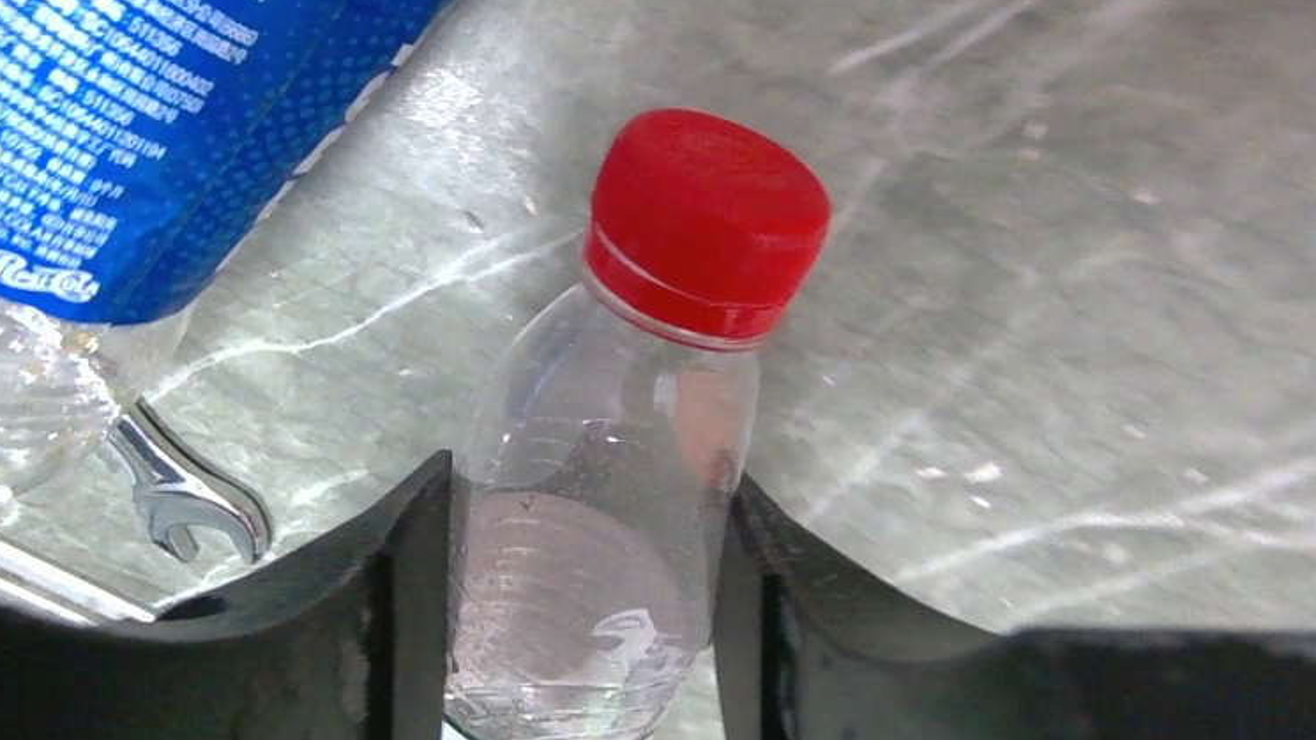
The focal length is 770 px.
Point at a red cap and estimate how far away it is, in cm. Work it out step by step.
Pixel: (710, 205)
Opposite edges: (598, 181), (810, 269)
Size in pixels = √((810 - 598)² + (269 - 181)²) = 230 px
Actual size ≈ 3.6 cm
Distance from the camera = focal length × actual size / size in pixels = 770 × 3.6 / 230 = 12.1 cm
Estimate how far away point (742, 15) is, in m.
0.13
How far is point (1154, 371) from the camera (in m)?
0.17
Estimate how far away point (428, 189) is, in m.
0.15
